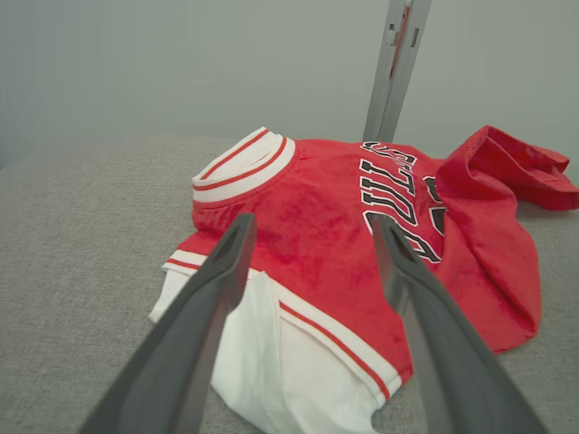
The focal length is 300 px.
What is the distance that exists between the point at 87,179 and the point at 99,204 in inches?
2.17

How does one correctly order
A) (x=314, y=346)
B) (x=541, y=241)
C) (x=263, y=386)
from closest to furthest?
(x=263, y=386)
(x=314, y=346)
(x=541, y=241)

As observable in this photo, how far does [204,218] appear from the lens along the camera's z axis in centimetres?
21.9

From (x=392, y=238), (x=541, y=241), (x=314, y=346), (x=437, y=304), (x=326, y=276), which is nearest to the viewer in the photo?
(x=437, y=304)

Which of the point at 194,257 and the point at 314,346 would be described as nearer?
the point at 314,346

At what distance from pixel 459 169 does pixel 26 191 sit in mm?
395

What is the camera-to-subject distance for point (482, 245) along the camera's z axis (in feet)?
0.704

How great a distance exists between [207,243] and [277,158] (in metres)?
0.083

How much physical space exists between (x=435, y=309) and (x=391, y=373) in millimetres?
101

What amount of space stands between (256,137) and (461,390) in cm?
21.7

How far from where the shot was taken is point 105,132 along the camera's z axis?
2.341ft

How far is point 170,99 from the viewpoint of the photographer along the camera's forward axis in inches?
25.96

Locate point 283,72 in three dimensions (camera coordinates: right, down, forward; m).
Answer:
(-0.013, -0.306, 0.611)

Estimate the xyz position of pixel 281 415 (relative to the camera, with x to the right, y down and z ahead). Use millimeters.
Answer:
(-4, 88, 132)

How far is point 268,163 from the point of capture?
0.732 feet

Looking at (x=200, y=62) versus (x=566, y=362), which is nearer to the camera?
(x=566, y=362)

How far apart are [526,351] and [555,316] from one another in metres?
0.044

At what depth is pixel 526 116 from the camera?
2.095 feet

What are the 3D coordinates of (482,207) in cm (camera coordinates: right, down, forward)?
(15.6, -0.8, 23.0)

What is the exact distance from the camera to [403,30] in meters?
0.552

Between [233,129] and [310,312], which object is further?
[233,129]

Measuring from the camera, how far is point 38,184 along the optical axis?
29.7 cm

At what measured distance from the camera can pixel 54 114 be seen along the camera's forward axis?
691mm
